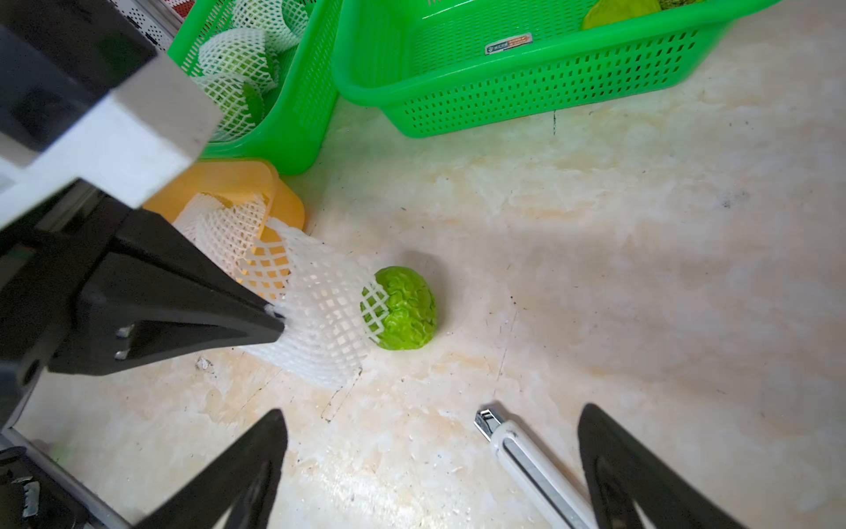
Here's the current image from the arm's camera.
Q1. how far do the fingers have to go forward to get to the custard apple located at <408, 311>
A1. 0.131 meters.

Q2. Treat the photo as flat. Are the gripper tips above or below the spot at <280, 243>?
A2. Below.

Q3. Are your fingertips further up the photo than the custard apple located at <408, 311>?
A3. No.

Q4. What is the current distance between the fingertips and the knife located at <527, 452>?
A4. 0.162 meters.

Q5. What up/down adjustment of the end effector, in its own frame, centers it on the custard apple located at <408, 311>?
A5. Down 0.051 meters.

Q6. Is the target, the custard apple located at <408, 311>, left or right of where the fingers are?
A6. Left.

